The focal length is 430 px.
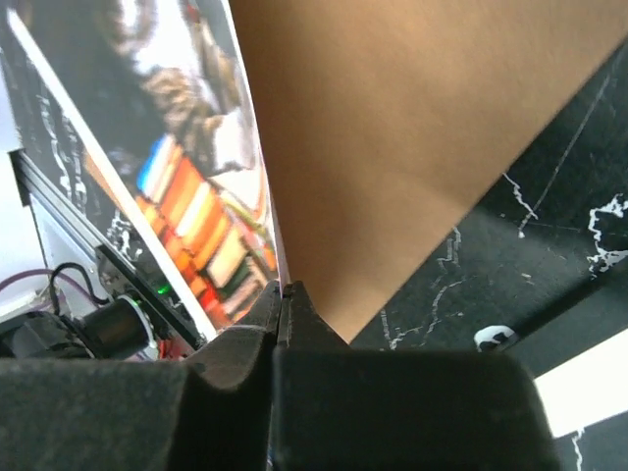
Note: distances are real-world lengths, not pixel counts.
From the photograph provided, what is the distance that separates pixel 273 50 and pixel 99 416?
0.21m

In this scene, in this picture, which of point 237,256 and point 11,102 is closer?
point 237,256

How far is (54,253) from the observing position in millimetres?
639

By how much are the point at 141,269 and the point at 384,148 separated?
12.95 inches

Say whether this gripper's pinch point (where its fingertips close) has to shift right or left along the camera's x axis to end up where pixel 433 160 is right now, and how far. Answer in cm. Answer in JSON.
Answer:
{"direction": "right", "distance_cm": 6.1}

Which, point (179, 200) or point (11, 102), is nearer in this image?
point (179, 200)

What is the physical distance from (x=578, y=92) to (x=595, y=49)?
13 millimetres

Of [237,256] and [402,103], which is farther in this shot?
[237,256]

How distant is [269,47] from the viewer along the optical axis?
21.1 centimetres

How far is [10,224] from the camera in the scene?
0.62m

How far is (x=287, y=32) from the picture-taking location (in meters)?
0.20

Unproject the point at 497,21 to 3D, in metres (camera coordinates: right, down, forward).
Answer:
(0.062, -0.072, 0.144)

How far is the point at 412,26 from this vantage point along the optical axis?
163mm

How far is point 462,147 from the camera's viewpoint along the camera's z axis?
0.17 m

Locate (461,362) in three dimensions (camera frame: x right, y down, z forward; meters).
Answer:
(0.012, 0.010, 0.034)

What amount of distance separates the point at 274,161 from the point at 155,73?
0.11 m

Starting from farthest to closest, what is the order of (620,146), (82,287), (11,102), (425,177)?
1. (82,287)
2. (11,102)
3. (425,177)
4. (620,146)

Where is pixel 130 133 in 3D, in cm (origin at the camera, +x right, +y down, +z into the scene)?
(-14.5, -8.0, 33.3)

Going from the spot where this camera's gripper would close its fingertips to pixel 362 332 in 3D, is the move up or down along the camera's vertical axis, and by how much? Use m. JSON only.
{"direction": "down", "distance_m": 0.038}

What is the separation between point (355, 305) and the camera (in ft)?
0.80

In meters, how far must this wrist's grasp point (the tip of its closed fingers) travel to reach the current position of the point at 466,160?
0.09

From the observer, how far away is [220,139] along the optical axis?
26.4 cm

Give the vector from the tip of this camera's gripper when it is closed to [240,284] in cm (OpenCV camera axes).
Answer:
(-4.3, 1.6, 16.1)

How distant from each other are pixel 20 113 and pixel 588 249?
22.92 inches

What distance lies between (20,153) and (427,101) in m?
0.59

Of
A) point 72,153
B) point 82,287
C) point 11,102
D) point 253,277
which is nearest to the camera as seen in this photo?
point 253,277

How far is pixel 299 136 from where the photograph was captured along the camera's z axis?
0.725 ft
